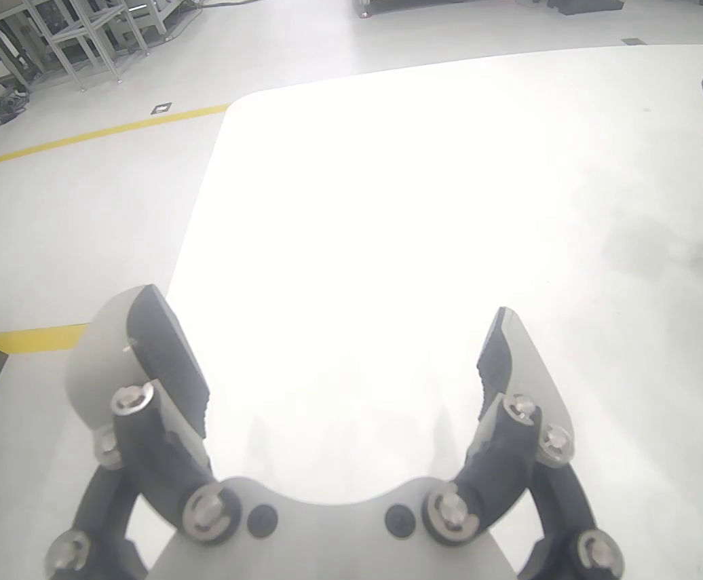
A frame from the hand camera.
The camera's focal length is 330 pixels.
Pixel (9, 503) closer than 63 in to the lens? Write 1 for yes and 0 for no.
1
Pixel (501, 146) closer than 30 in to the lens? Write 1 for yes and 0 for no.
1
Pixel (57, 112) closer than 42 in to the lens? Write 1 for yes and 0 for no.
0
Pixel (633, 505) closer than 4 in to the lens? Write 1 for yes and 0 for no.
0
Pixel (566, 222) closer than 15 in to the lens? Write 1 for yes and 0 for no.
1
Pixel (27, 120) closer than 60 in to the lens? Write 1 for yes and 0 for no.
0
